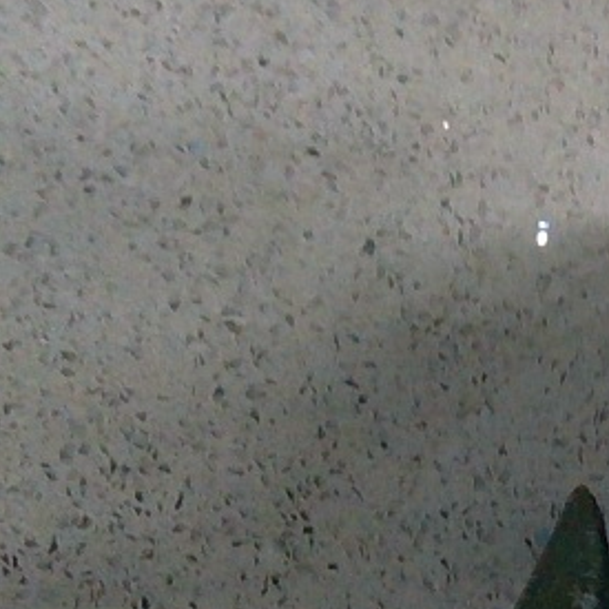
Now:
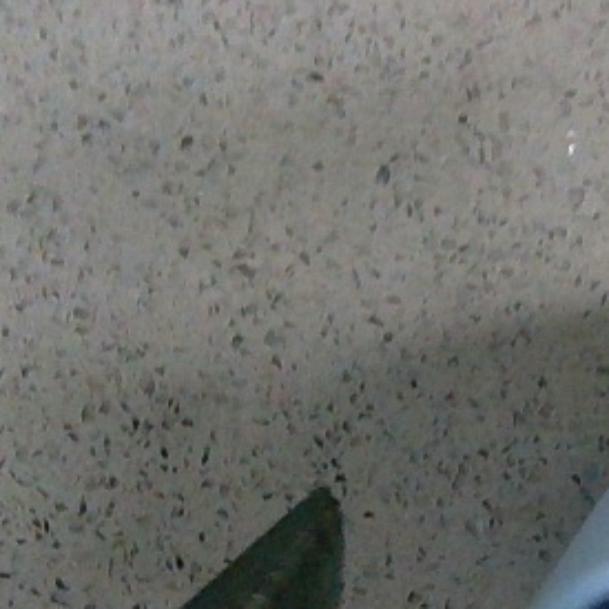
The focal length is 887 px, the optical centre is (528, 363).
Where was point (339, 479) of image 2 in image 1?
[307, 531]
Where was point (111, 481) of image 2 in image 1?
[84, 521]
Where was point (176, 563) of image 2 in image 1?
[141, 604]
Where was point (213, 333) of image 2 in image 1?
[196, 384]
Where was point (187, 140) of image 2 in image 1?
[185, 200]
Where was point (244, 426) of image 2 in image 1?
[220, 474]
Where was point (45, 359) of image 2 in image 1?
[29, 398]
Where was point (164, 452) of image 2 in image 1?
[139, 496]
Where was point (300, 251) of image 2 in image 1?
[285, 312]
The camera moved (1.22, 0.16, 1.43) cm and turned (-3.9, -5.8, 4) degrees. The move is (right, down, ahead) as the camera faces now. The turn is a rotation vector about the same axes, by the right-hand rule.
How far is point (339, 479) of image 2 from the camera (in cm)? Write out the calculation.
Match in image 1: (307, 531)
Lens distortion: small
Corrected for the turn = (307, 531) rotated by (3.9, 5.8, -4) degrees = (412, 478)
Disparity in x = 412 − 339 = 73 px
Pixels from centre = 412 − 528 = -116 px
Depth = (focal length × move right − pixels from centre × move ahead) ÷ disparity = (887 × 1.22 − (-116) × 1.43) ÷ 73 = (1082.14 − (-165.88)) ÷ 73 = 1248.02 ÷ 73 = 17.1 cm
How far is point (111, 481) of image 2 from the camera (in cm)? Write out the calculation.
Match in image 1: (84, 521)
Lens distortion: small
Corrected for the turn = (84, 521) rotated by (3.9, 5.8, -4) degrees = (204, 480)
Disparity in x = 204 − 111 = 93 px
Pixels from centre = 204 − 528 = -324 px
Depth = (focal length × move right − pixels from centre × move ahead) ÷ disparity = (887 × 1.22 − (-324) × 1.43) ÷ 93 = (1082.14 − (-463.32)) ÷ 93 = 1545.46 ÷ 93 = 16.6 cm
